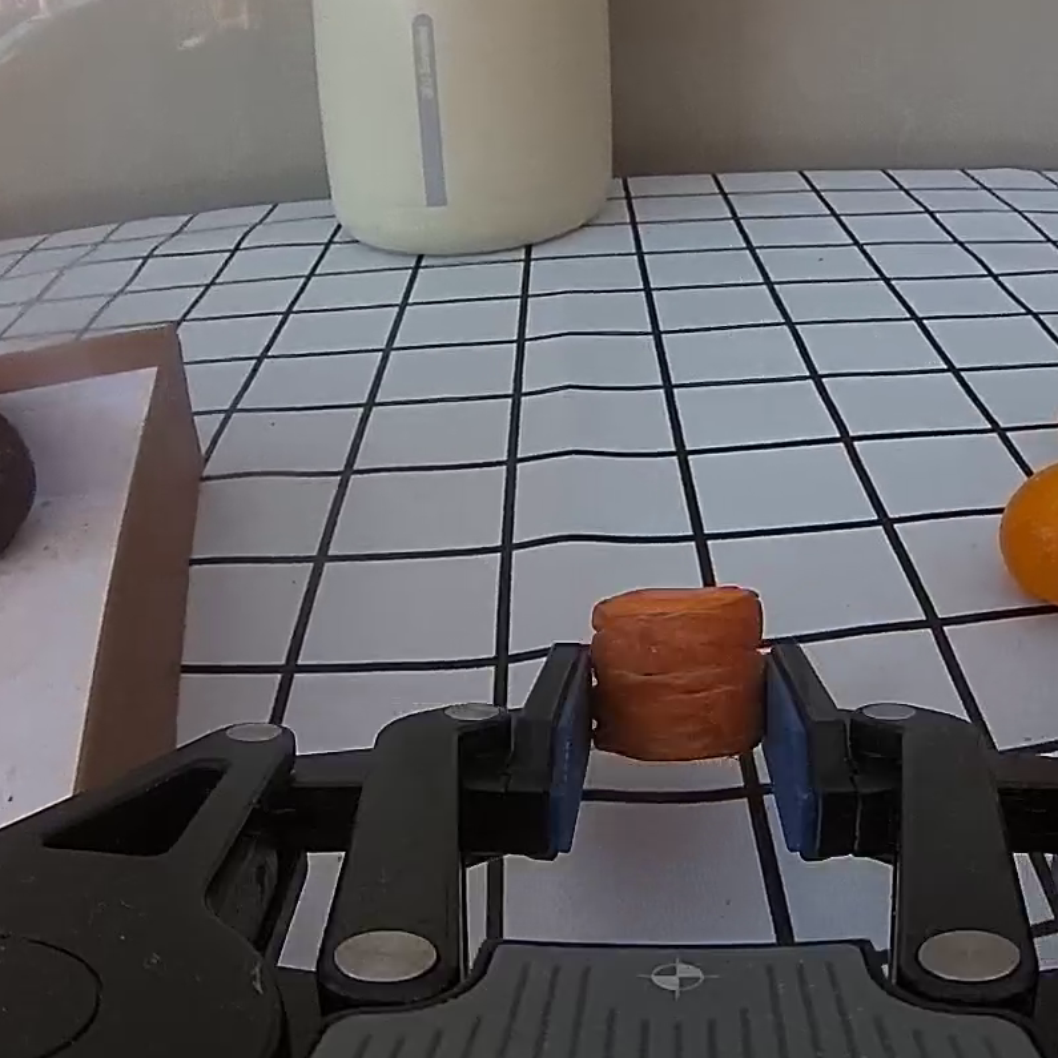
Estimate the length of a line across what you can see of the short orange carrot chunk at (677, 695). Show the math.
True size ≈ 2.5 cm
Opposite edges: (677, 588), (677, 761)
Apparent size = 761 - 588 = 173 px
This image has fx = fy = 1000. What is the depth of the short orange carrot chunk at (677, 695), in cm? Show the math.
Distance = focal length · true size / apparent size = 1000 · 2.5 / 173 = 14.5 cm
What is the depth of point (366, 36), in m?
0.368
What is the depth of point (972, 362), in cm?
32.5
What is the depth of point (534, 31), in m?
0.382
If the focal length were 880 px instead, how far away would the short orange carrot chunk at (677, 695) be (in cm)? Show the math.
Distance = focal length · true size / apparent size = 880 · 2.5 / 173 = 12.7 cm
